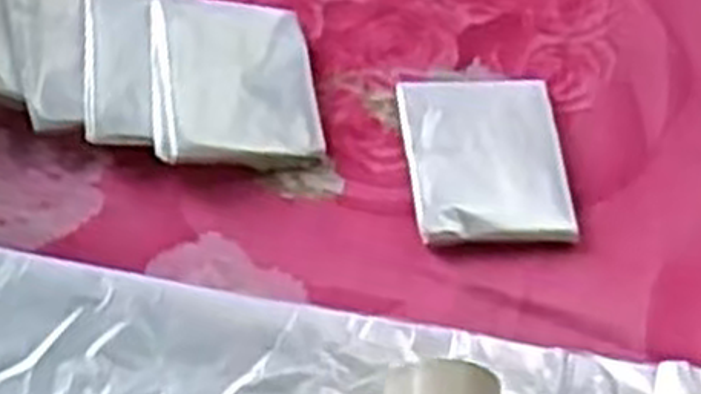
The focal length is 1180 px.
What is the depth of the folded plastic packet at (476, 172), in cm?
49.0
